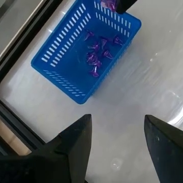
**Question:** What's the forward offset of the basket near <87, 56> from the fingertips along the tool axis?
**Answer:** approx. 0.213 m

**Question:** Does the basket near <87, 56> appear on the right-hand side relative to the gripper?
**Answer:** no

